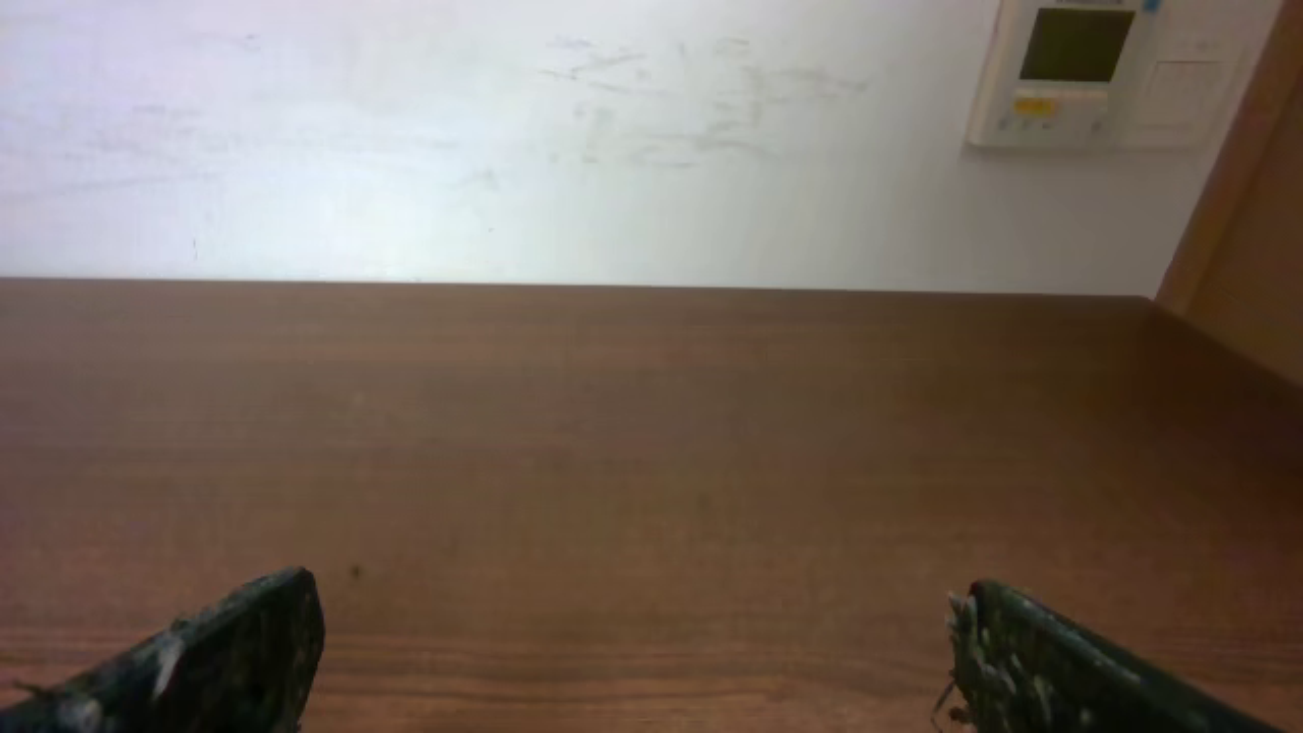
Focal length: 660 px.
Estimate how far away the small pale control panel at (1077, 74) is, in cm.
56.9
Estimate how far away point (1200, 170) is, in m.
0.60
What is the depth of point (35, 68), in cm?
51.1
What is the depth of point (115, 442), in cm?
39.0
